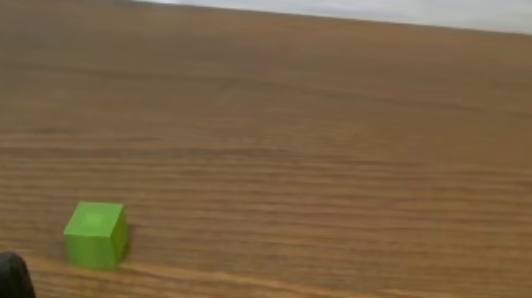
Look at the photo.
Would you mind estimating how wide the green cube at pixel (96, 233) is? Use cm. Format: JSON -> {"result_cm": 3}
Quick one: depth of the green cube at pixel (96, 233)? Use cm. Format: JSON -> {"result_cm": 30}
